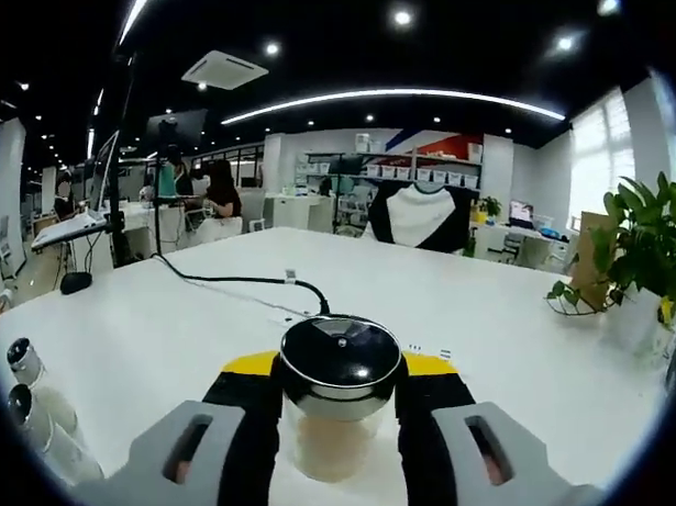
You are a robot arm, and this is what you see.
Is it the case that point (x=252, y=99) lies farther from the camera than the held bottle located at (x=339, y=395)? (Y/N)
Y
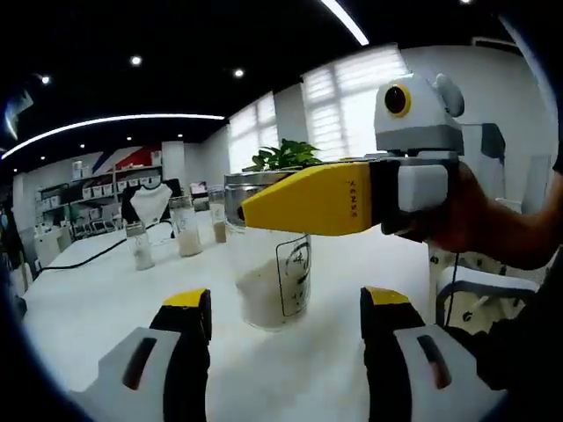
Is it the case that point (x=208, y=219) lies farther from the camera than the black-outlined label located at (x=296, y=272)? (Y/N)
Y
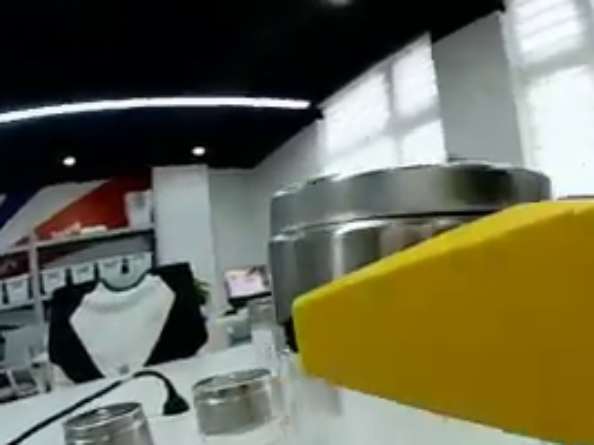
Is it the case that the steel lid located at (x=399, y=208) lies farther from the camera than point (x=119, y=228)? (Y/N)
N
